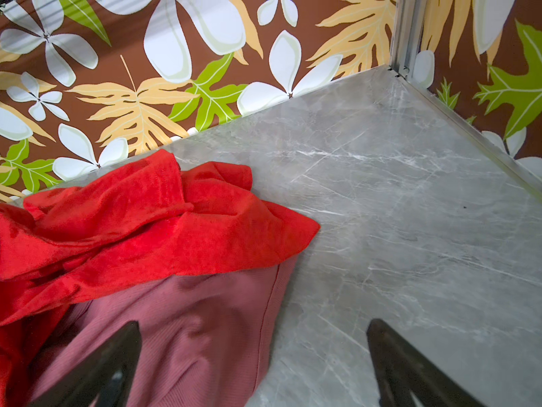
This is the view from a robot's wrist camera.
Operator: Estimate depth: pixel (479,383). Use m.
Robot: 0.18 m.
Operator: Estimate depth: pixel (392,222). Use m.
Robot: 0.27 m.
Operator: Estimate depth: pixel (164,374). Use m.
Robot: 0.14 m.
Operator: Estimate depth: pixel (402,44). Use m.
Robot: 0.45 m.
